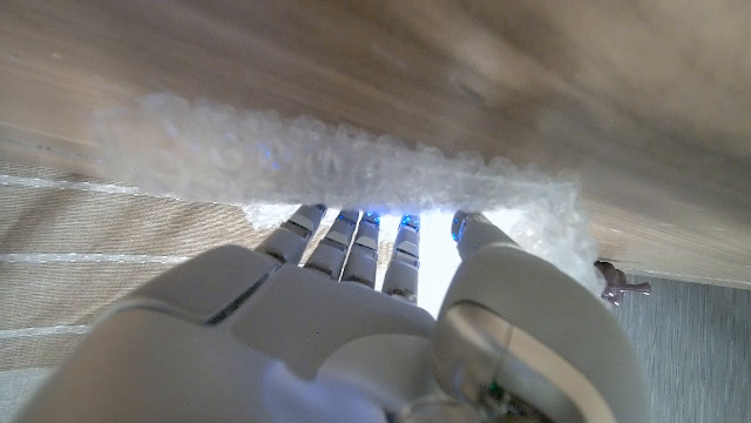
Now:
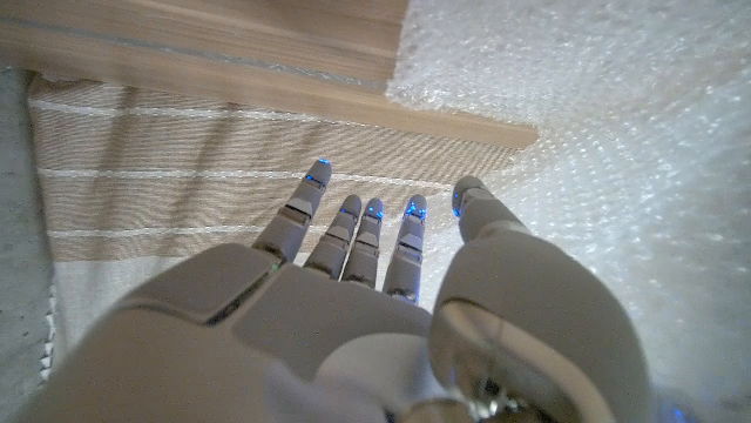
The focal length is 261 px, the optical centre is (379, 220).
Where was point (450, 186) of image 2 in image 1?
hidden
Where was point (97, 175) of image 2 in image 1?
out of view
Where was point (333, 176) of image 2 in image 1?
hidden
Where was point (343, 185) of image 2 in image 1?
hidden
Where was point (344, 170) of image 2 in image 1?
hidden
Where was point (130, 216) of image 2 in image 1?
out of view
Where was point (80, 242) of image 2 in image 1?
out of view
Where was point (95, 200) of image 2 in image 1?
out of view
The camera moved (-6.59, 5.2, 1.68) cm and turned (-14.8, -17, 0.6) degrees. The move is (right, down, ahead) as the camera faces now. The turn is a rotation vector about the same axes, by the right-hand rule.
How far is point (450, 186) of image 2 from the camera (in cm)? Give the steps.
Match in image 1: hidden, so can't triangulate
Depth by eye ≈ 59.5 cm
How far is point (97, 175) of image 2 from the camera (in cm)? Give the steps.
Match in image 1: out of view, so can't triangulate
Depth by eye ≈ 50.2 cm
